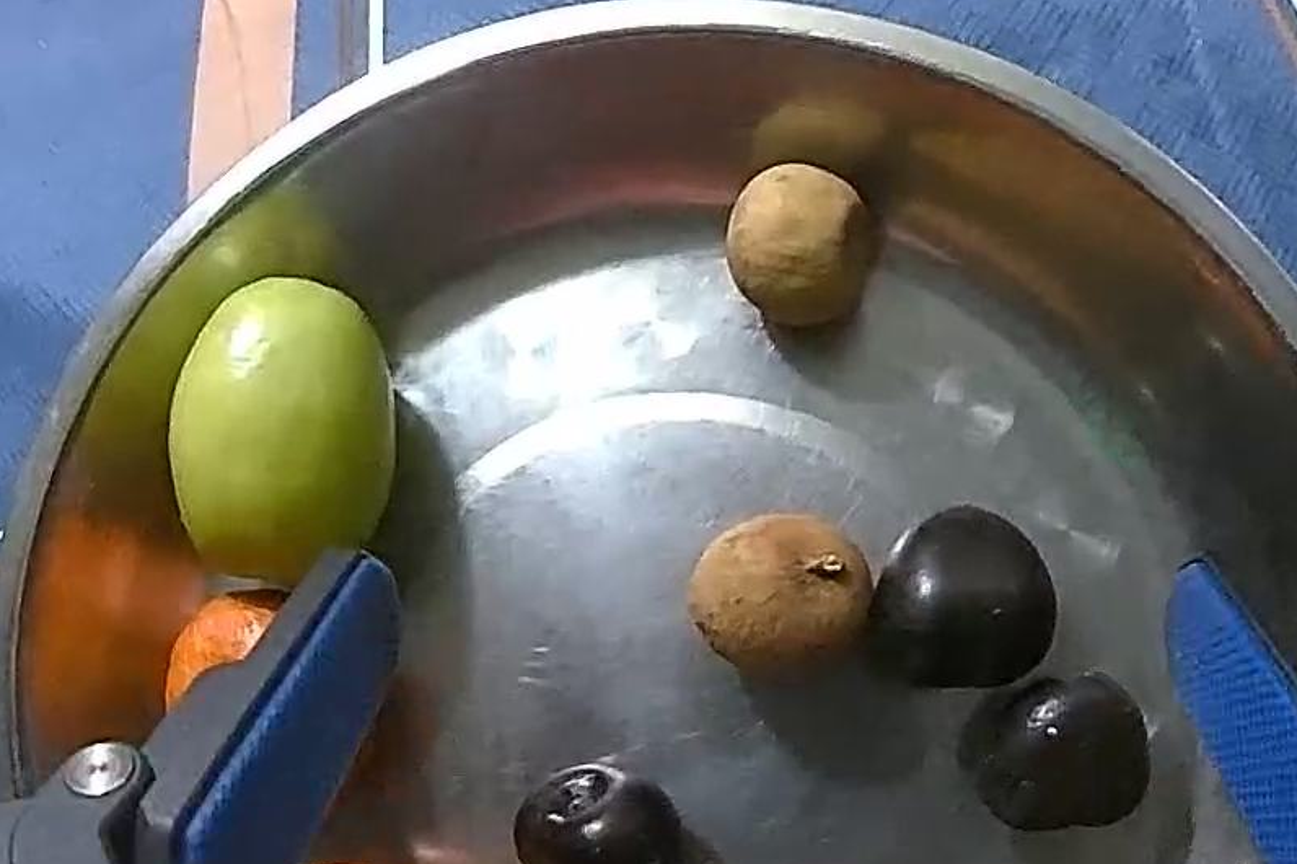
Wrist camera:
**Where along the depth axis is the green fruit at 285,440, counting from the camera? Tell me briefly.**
Roughly 13.6 centimeters from the viewpoint.

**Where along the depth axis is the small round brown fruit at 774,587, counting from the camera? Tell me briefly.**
The small round brown fruit at 774,587 sits about 13.7 centimeters away.

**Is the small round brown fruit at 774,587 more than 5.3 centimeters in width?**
no

